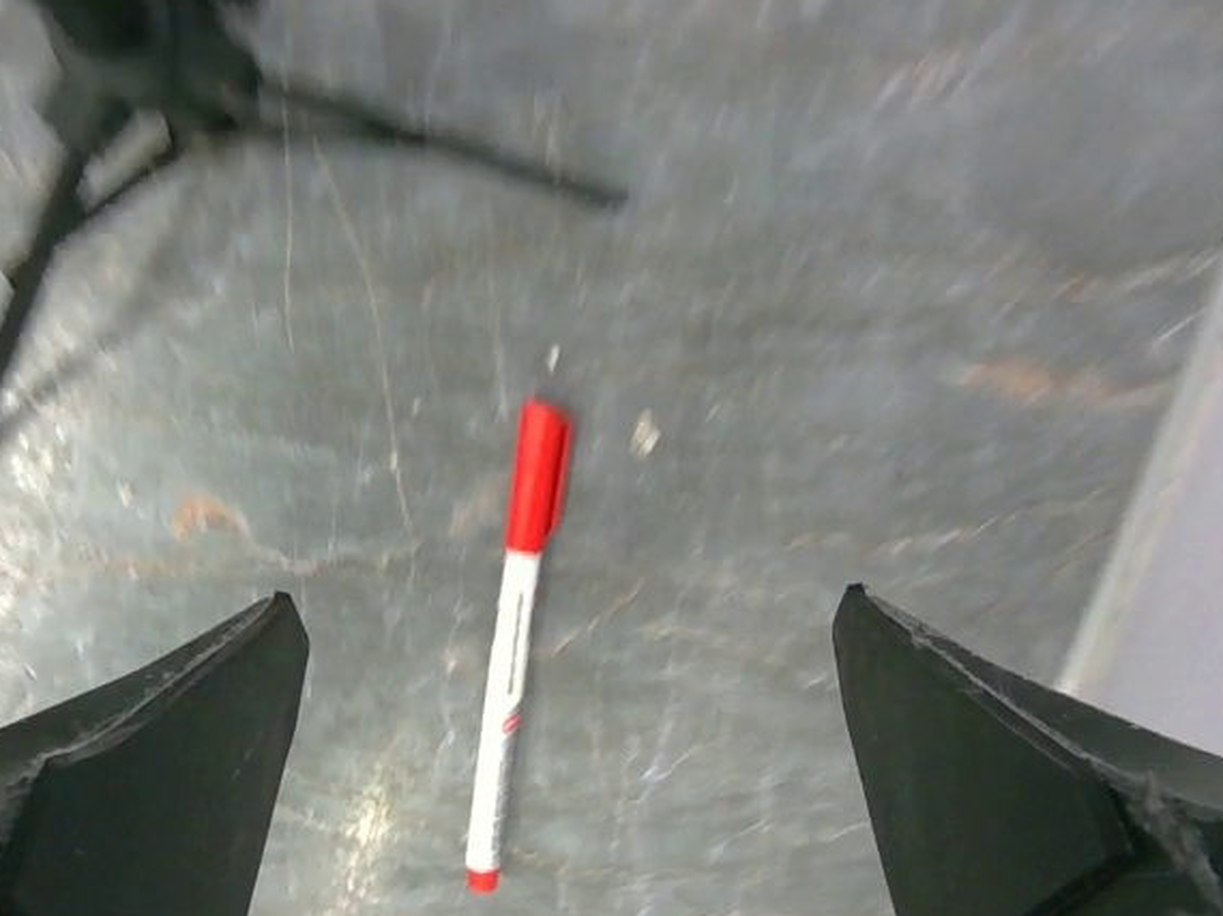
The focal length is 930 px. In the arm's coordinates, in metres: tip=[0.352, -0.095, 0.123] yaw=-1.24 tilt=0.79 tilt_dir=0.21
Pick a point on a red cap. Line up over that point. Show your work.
Red cap: pixel (543, 438)
Going straight down, the gripper lands at: (522, 528)
Gap right in the image ≈ 0.006 m
Gap up in the image ≈ 0.026 m
Image right, in the arm's axes = (cos(yaw), sin(yaw)) = (cos(-1.24), sin(-1.24)) = (0.325, -0.946)
Image up, in the arm's axes = (-sin(yaw), cos(yaw)) = (0.946, 0.325)
Move = gap right × image right + gap up × image up = 0.006 × (0.325, -0.946) + 0.026 × (0.946, 0.325) = (0.027, 0.003) m
Target = tip + move = (0.352, -0.095) + (0.027, 0.003) = (0.379, -0.092) m
Length of the move = √(0.027² + 0.003²) = 0.027 m
Lined up before the move (within 0.02 m)? 0.027 ≥ 0.02, so no
